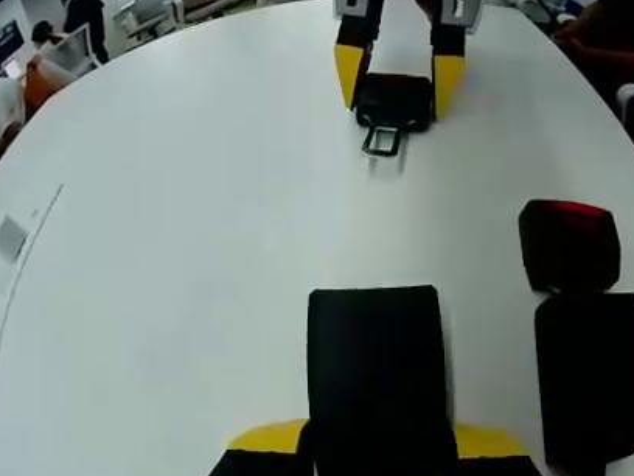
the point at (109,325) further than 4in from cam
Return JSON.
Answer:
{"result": true}
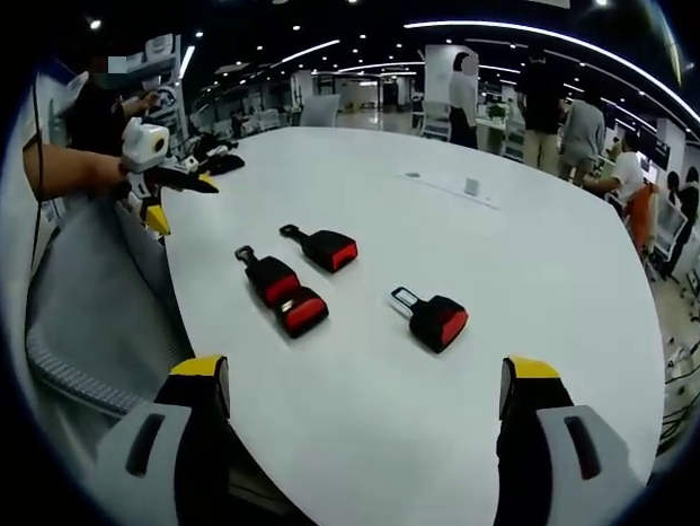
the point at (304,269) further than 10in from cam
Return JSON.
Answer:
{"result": true}
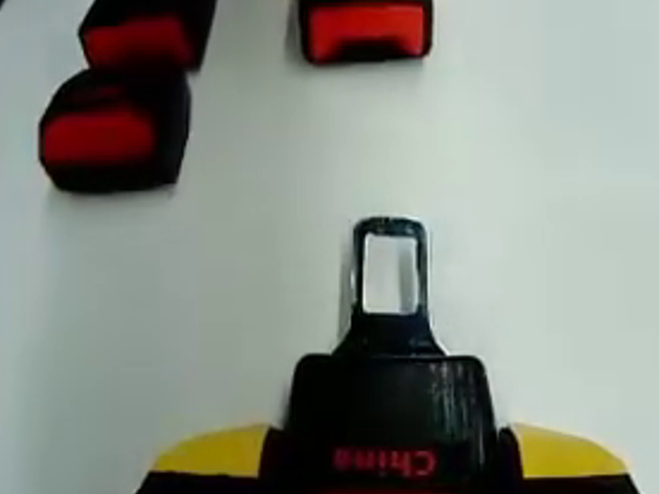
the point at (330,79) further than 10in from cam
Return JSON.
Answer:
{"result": false}
